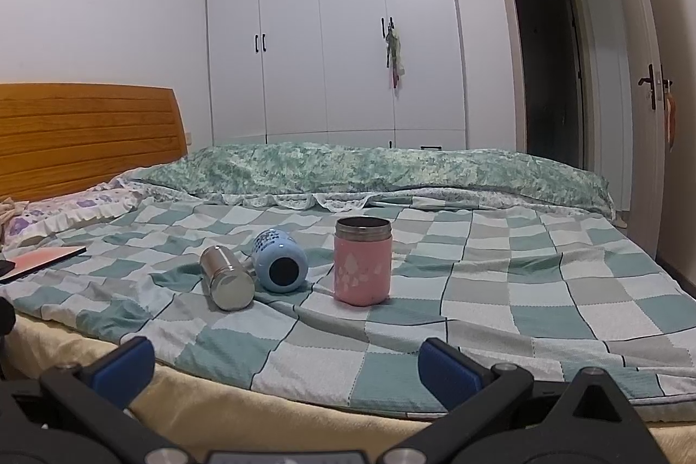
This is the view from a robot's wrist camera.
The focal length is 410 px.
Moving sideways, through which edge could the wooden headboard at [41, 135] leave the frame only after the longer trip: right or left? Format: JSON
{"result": "right"}
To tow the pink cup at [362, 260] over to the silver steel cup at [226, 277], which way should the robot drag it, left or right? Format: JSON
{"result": "left"}
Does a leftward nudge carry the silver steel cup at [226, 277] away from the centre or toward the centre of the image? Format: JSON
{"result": "away from the centre"}
